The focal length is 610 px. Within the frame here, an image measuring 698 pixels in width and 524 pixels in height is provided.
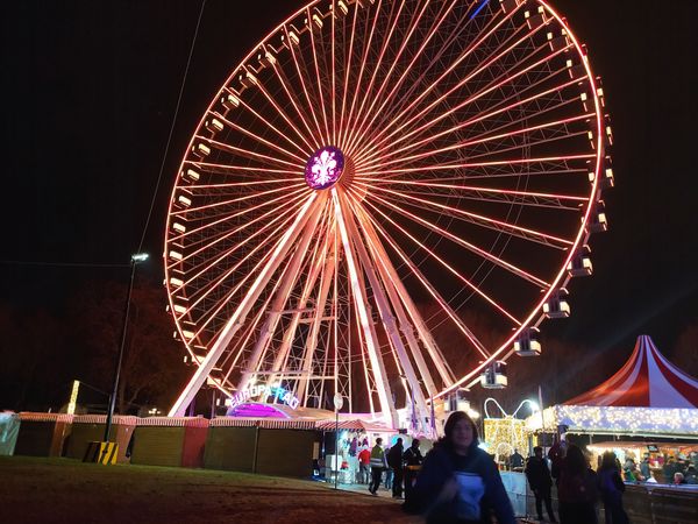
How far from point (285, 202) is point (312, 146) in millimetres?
2529

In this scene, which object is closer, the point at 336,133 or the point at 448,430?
the point at 448,430

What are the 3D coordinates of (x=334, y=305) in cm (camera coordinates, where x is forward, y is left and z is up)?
(2431, 58, -173)

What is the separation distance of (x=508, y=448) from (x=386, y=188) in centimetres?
1072

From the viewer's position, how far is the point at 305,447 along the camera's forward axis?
1886 centimetres

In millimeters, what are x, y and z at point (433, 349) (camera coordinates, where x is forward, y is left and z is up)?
(21719, -2983, -3107)

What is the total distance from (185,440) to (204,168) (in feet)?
37.9

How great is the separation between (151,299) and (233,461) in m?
23.3

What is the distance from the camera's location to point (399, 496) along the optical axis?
47.1 feet

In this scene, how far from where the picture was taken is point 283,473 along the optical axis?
747 inches

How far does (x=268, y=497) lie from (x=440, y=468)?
8968mm

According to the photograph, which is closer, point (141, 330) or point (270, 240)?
point (270, 240)

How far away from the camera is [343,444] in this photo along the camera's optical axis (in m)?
20.9

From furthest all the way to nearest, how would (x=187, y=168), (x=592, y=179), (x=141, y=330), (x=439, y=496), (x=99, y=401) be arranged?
(x=99, y=401) > (x=141, y=330) > (x=187, y=168) > (x=592, y=179) > (x=439, y=496)

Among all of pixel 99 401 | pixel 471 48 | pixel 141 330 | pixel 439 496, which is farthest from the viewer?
pixel 99 401

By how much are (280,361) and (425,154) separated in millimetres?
10101

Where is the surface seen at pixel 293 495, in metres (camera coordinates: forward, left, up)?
(12.47, 1.12, -4.74)

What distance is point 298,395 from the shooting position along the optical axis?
2586 cm

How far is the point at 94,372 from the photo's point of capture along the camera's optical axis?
40344 mm

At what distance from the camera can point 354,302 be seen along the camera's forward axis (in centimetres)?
2500

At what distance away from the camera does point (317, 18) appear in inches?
1023

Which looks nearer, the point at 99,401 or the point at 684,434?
the point at 684,434

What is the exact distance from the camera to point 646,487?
915 cm
